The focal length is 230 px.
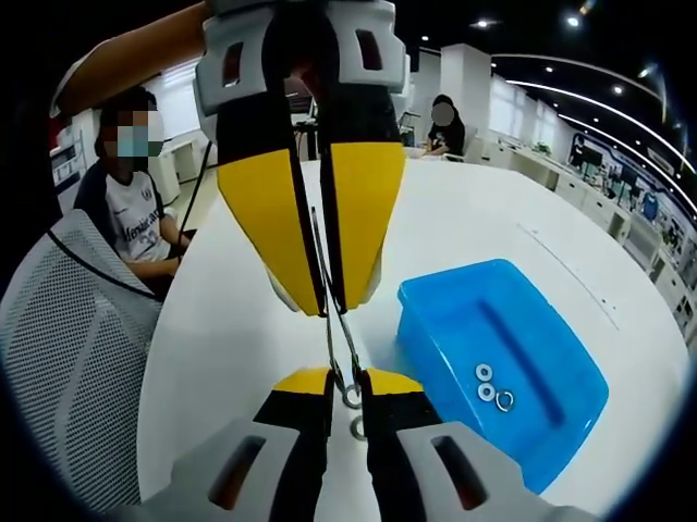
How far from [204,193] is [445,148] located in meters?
3.02

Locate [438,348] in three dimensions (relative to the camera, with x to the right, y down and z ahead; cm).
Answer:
(4.9, 4.6, 11.7)

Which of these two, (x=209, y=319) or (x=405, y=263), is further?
(x=405, y=263)

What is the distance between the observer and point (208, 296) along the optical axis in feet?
0.68

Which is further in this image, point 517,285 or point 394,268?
point 394,268

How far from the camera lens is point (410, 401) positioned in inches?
2.84

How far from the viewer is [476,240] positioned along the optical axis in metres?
0.30

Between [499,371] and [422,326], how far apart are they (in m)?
0.09

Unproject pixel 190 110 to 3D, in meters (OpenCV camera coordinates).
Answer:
(-2.987, -2.899, 2.734)

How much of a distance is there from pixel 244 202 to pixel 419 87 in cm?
473.5

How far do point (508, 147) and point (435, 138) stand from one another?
1292 millimetres

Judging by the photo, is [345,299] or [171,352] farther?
[171,352]

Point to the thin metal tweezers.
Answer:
(326, 293)

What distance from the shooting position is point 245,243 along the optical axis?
284 millimetres

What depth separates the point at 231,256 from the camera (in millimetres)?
261

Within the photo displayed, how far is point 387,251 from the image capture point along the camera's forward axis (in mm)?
274

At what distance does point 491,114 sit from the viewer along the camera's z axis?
10.557 feet

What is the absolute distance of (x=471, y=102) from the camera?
2.92m

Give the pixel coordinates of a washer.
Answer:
[352, 397]
